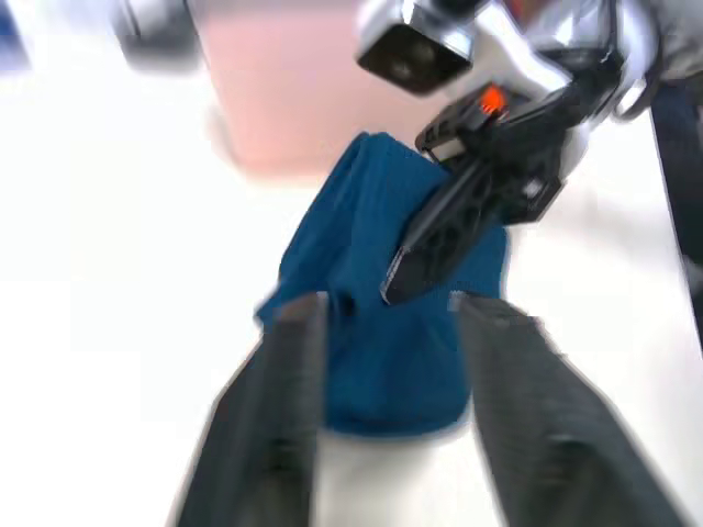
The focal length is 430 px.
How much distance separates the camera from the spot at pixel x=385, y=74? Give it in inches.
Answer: About 7.5 inches
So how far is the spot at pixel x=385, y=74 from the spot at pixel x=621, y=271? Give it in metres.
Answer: About 0.230 metres
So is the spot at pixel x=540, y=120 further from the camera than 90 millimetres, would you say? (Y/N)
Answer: Y
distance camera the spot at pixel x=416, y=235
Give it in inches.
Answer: About 6.3 inches
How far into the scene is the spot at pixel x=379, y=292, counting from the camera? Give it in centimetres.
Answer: About 15.8 centimetres
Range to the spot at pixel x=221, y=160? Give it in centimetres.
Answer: About 40.5 centimetres
